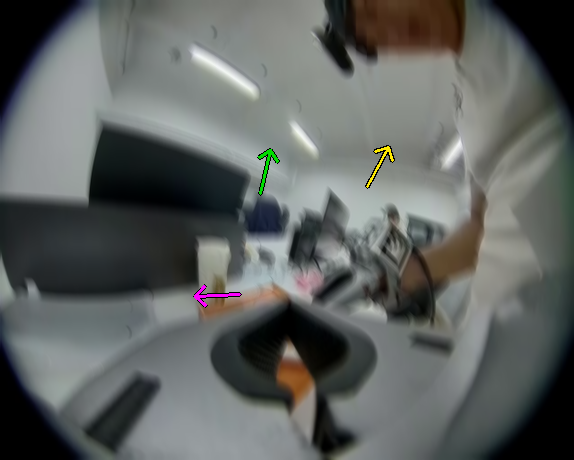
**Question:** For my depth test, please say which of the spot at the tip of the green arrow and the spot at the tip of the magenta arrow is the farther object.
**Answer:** the spot at the tip of the green arrow

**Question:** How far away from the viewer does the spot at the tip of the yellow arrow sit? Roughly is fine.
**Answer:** 2.8 m

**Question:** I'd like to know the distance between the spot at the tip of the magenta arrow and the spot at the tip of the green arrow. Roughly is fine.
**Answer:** 4.3 m

